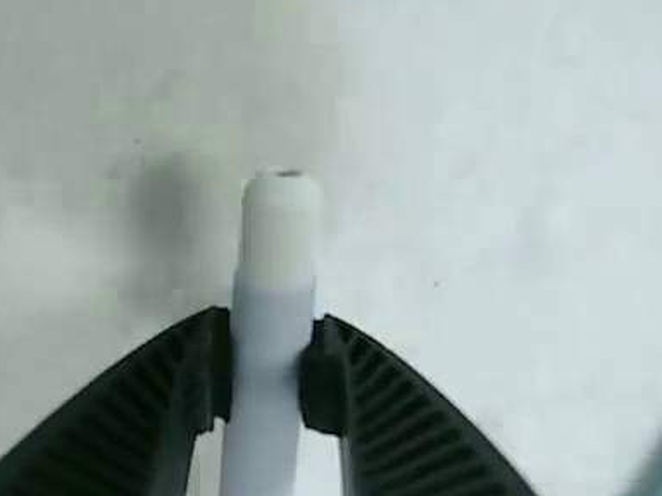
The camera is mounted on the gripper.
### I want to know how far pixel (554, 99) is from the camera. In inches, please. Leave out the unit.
5.6

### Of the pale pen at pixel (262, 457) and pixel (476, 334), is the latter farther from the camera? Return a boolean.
true

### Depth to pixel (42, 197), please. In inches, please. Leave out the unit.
5.4

